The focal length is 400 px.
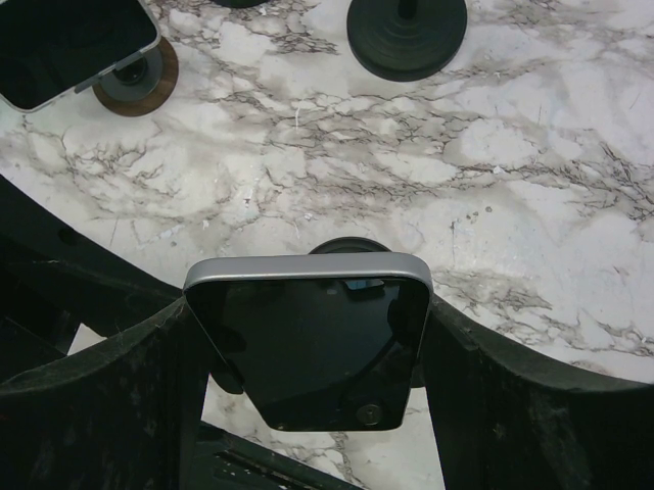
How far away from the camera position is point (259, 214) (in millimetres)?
385

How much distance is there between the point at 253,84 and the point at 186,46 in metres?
0.086

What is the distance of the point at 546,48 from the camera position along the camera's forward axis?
36.8cm

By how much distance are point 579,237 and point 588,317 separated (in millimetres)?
71

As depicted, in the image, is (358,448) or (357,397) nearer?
(357,397)

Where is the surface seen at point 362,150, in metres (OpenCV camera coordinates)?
(0.030, -0.092, 0.379)

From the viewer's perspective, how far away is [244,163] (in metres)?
0.390

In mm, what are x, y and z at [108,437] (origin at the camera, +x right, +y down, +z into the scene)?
(-42, 36, 76)

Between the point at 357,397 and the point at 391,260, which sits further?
the point at 357,397

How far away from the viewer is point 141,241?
39.6 centimetres

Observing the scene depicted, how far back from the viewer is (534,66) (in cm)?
36.7

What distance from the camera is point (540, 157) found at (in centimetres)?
36.0

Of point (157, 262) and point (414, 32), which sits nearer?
point (414, 32)

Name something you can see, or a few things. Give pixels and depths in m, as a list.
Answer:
- phone (308, 352): 0.139 m

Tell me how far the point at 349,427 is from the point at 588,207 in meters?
0.295

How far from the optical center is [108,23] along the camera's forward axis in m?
0.323

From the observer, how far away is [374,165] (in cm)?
37.6

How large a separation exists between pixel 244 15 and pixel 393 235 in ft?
0.887
